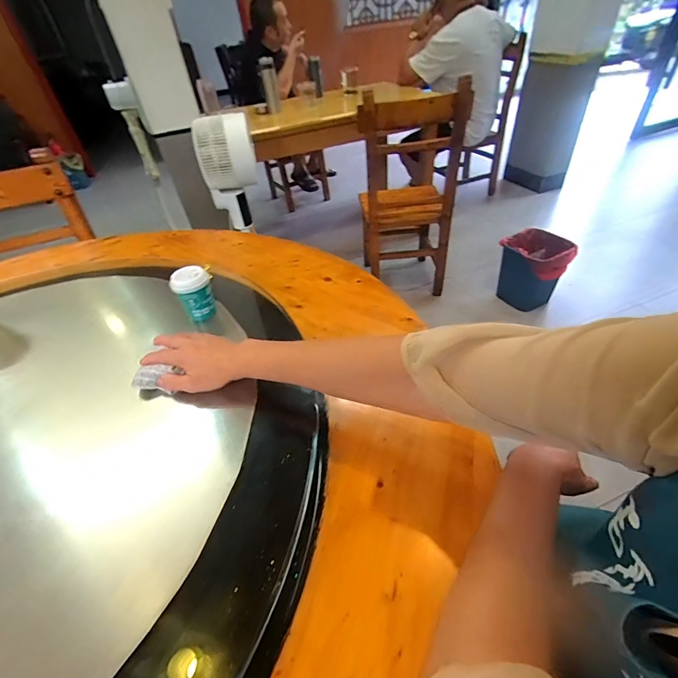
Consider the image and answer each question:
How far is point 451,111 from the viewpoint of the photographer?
4.051 feet

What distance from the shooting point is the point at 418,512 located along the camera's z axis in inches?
15.28

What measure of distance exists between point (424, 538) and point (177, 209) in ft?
7.675

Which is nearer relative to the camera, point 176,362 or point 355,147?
point 176,362

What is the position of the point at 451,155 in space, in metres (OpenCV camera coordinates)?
(0.721, -1.175, 2.311)

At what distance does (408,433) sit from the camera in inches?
17.96

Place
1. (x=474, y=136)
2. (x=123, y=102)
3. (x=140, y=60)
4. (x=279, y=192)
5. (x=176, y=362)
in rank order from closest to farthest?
(x=176, y=362)
(x=140, y=60)
(x=123, y=102)
(x=474, y=136)
(x=279, y=192)

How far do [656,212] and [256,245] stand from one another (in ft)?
7.702

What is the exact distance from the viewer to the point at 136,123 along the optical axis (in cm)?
187.5

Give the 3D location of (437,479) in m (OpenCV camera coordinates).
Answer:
(0.114, 0.162, 0.416)

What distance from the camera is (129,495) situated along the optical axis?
2.018 m

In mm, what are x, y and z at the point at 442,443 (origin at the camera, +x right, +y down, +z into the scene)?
(127, 129, 443)

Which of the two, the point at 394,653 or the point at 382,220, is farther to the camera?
the point at 382,220

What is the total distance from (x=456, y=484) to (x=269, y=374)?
25.4 centimetres

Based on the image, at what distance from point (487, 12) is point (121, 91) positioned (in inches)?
75.01

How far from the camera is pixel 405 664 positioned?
0.301m

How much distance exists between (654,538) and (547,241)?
1.609 meters

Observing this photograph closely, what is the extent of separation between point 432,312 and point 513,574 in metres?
1.513

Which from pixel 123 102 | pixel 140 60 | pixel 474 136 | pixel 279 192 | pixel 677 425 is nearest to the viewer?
pixel 677 425

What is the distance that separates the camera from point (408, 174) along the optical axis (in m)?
2.461

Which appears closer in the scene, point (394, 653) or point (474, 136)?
point (394, 653)

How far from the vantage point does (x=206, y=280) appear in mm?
583

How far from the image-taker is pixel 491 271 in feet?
6.200
